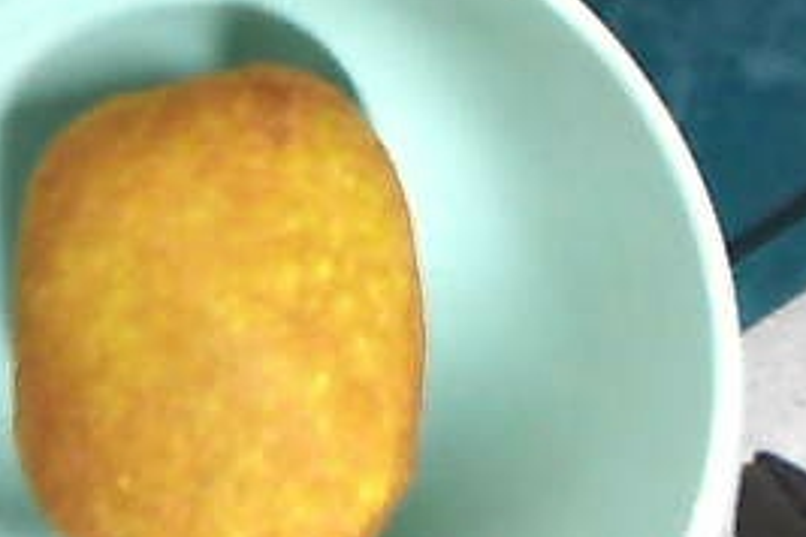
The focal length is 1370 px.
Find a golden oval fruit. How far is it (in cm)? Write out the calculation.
Position in the image: (221, 327)
Edge pixels: (13, 330), (424, 330)
Span in the image = 424 - 13 = 411 px
True span ≈ 5.4 cm
Distance from the camera = focal length * true span / span in the image = 1370 * 5.4 / 411 = 18.0 cm
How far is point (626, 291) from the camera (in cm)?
17.6
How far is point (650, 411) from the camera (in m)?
0.173
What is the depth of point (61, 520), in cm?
17.8
